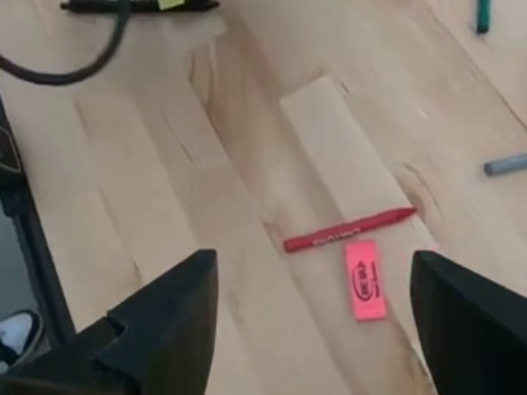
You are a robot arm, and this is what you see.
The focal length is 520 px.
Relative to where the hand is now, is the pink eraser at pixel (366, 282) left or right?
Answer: right
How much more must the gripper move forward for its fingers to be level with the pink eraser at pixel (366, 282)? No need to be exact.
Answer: 7 in
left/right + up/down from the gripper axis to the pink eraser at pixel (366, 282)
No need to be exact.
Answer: right: 2 in, down: 5 in
